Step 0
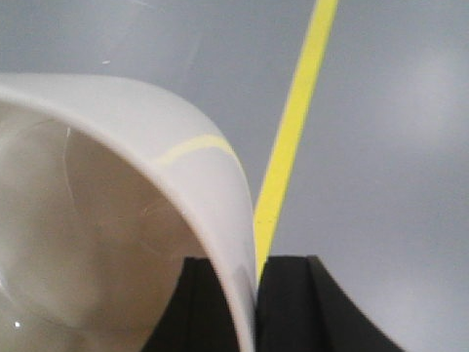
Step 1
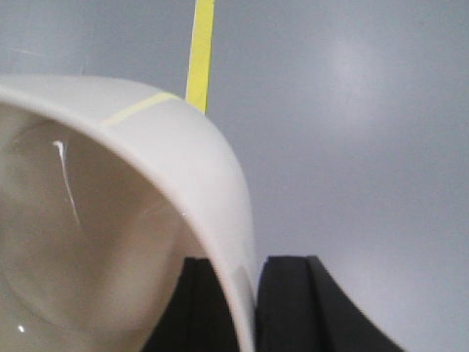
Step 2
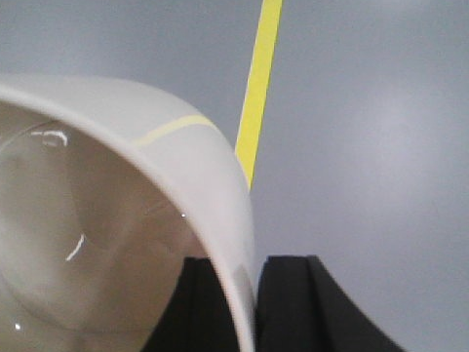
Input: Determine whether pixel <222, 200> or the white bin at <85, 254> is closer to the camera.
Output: pixel <222, 200>
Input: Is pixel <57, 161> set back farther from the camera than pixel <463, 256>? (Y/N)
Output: N
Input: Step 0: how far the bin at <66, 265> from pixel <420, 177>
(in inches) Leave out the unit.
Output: 43.3
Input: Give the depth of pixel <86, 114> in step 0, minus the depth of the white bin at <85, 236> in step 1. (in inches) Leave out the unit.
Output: -3.7
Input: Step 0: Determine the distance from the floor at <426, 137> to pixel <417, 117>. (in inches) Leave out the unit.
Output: 2.8
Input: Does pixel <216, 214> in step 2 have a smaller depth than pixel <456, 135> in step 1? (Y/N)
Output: Y
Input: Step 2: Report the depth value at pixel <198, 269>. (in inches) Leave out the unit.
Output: 4.1
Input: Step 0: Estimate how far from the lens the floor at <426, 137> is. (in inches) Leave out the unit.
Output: 51.5
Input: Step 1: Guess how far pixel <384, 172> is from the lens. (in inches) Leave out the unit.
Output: 47.1
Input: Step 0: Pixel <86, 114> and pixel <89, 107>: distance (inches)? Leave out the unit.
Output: 0.2
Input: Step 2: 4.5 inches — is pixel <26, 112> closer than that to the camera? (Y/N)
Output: N
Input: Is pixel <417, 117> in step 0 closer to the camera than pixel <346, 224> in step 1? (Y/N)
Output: N
